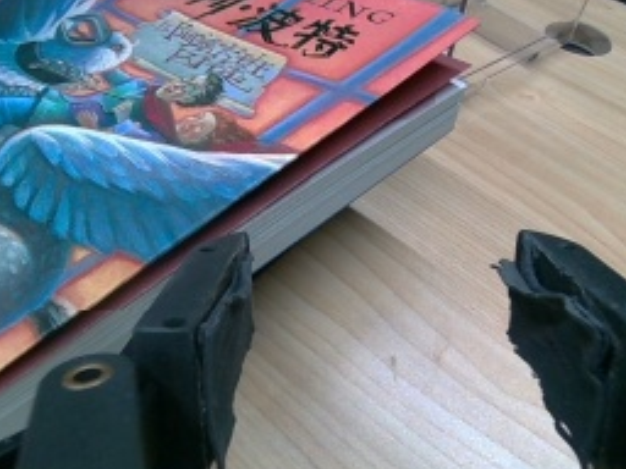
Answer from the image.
**Question:** Need depth of the spot at (55,108) from the camera. Use inches.
**Answer:** Roughly 6.7 inches from the viewpoint.

**Question:** Need depth of the spot at (18,86) from the camera. Use inches.
**Answer:** Roughly 6.9 inches from the viewpoint.

**Question:** Need depth of the spot at (40,208) from the camera. Use inches.
**Answer:** Roughly 5.5 inches from the viewpoint.

**Question:** Need depth of the spot at (250,128) from the camera. Use inches.
**Answer:** Roughly 6.0 inches from the viewpoint.

**Question:** Need depth of the spot at (260,411) from the camera. Use inches.
**Answer:** Roughly 7.2 inches from the viewpoint.

